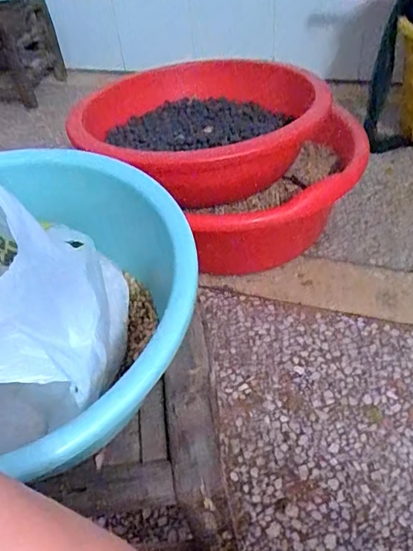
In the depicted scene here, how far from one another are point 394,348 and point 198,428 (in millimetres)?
535

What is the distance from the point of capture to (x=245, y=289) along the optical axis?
1024mm

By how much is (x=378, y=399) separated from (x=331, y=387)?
0.078m

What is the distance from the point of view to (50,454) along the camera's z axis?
334mm

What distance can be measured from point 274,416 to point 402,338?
0.957 feet

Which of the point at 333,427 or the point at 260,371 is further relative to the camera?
the point at 260,371

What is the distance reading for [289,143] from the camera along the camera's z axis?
0.858 meters

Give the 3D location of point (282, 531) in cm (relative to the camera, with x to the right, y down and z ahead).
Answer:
(10.7, 35.9, 67.7)

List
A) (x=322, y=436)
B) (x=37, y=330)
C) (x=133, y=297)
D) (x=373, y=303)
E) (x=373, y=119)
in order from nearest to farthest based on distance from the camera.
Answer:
(x=37, y=330)
(x=133, y=297)
(x=322, y=436)
(x=373, y=303)
(x=373, y=119)

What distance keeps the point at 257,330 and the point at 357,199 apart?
45.2cm

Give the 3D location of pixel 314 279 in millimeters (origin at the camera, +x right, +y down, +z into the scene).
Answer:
(230, 9, 1036)

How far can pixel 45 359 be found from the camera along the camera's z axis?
368 mm

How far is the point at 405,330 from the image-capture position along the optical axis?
0.915 m

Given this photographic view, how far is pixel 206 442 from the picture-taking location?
0.466m

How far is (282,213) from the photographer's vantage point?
3.021 feet

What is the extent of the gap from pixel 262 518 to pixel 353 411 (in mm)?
230

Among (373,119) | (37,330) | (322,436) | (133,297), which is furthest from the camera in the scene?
(373,119)

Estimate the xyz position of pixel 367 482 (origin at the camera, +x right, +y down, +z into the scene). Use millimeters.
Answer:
(238, 307, 715)

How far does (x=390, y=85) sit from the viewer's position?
1.305 meters

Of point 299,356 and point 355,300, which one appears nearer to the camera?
point 299,356

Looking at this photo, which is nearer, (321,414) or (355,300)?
(321,414)

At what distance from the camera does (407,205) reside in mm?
1170

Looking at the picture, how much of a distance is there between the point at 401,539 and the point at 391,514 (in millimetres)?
34
